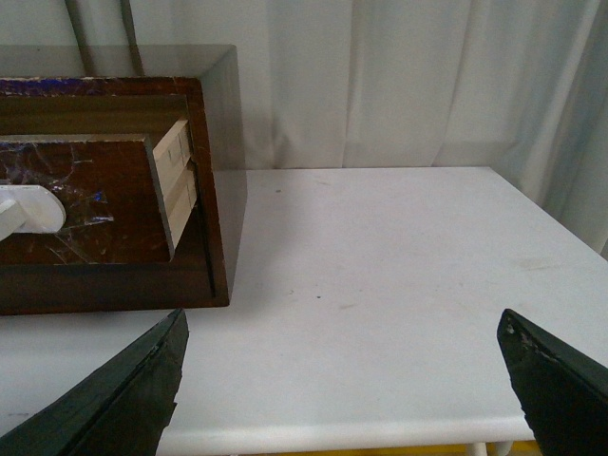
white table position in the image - (399, 247)
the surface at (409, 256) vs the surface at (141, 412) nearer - the surface at (141, 412)
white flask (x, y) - not in frame
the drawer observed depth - 21 cm
